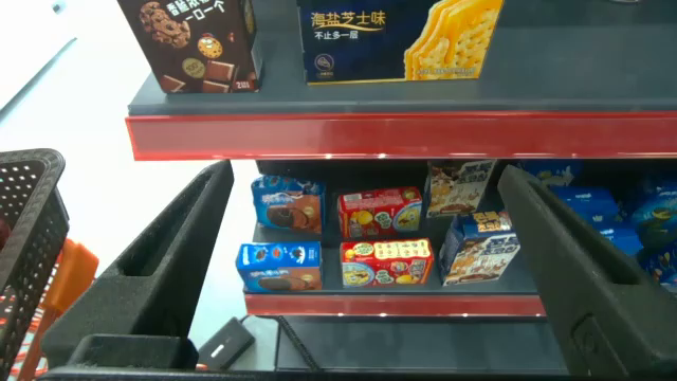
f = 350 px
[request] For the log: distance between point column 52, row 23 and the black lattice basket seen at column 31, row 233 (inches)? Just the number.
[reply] 81.1
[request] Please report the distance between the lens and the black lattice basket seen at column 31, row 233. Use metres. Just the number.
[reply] 0.288
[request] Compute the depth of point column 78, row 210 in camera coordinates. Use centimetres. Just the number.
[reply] 124.9
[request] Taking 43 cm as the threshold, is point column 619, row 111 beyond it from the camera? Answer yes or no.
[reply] no
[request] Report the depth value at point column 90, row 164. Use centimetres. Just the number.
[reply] 137.0
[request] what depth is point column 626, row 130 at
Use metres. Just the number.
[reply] 0.290
